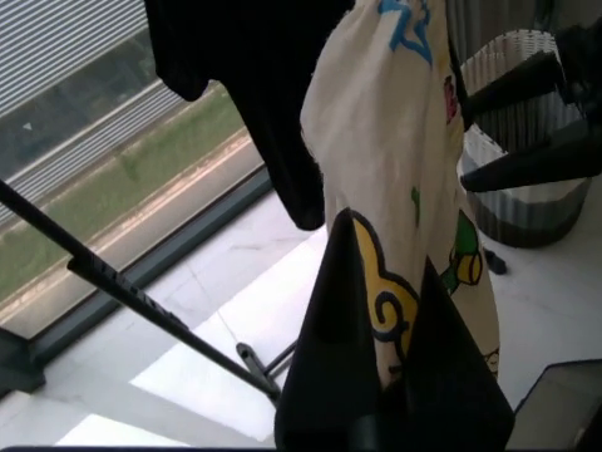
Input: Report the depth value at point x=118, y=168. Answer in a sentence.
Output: Measured from the camera, point x=118, y=168 is 141 centimeters away.
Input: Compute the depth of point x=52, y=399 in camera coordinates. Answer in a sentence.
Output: Point x=52, y=399 is at a depth of 140 centimeters.
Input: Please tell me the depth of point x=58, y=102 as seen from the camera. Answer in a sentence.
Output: The estimated depth of point x=58, y=102 from the camera is 121 centimeters.
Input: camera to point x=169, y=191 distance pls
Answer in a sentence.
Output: The distance between the lens and point x=169, y=191 is 156 centimeters.
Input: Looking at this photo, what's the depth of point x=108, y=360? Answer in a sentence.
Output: From the viewpoint of this photo, point x=108, y=360 is 143 centimeters away.
